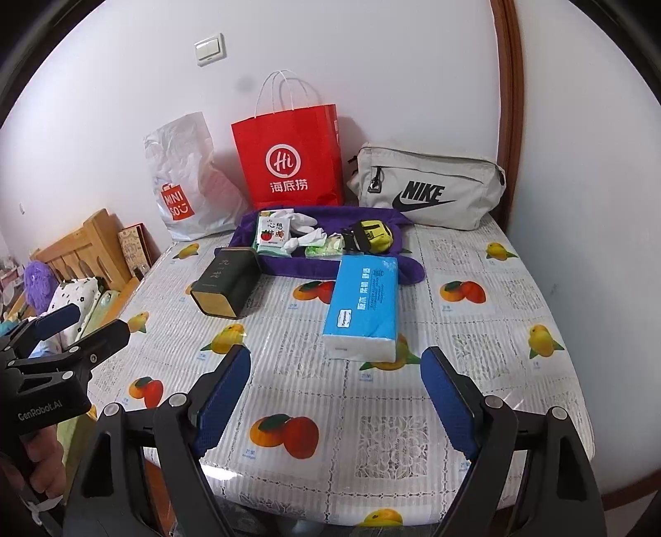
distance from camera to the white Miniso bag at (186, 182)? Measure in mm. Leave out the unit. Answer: 483
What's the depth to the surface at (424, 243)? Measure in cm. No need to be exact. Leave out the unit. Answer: 50
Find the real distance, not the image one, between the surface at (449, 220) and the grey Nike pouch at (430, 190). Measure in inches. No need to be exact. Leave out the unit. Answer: 3
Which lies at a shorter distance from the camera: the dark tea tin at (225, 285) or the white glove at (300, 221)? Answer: dark tea tin
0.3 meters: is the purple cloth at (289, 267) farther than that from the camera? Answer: yes
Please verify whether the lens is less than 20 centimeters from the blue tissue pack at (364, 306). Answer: no
